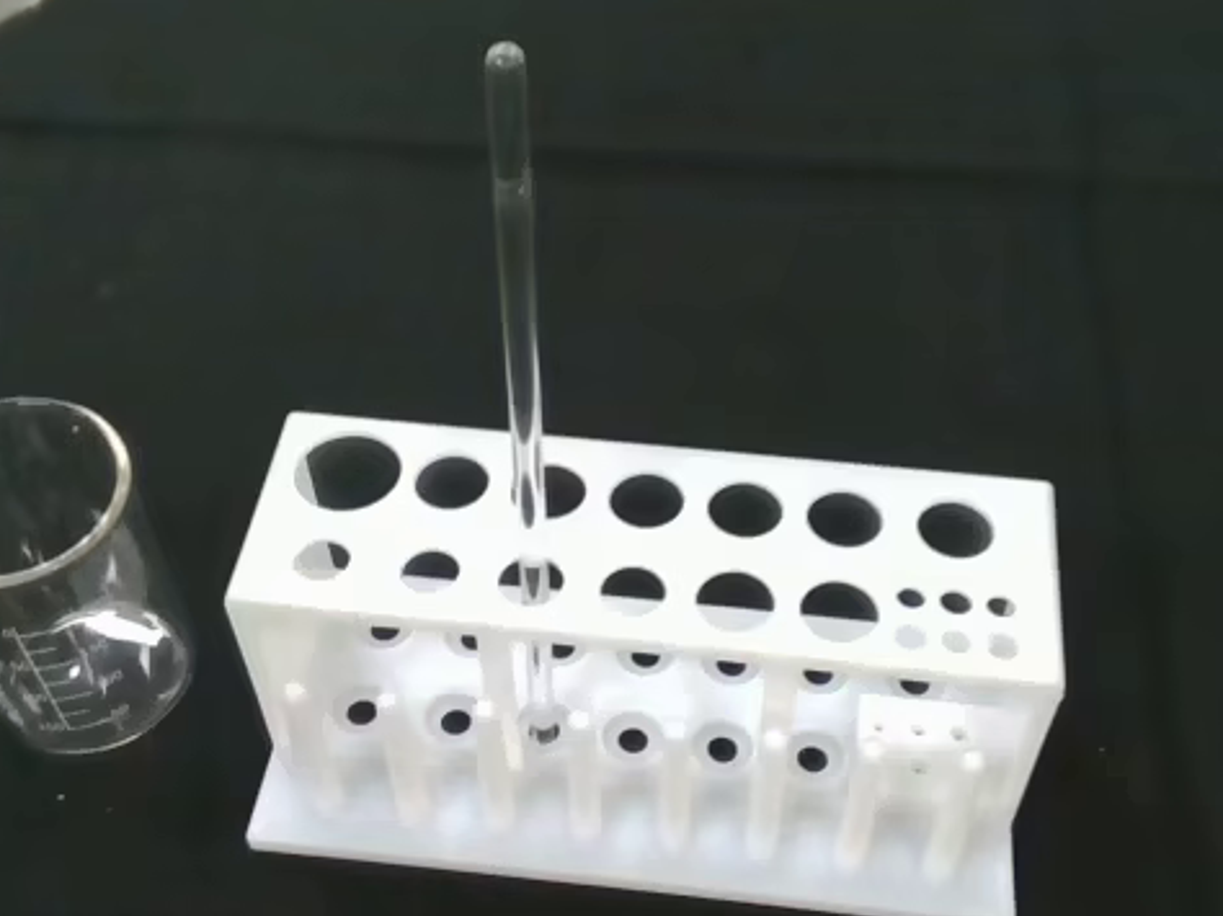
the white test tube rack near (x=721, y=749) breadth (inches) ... 5.2
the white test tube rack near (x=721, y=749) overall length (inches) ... 8.9
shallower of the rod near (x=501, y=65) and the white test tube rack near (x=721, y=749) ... rod
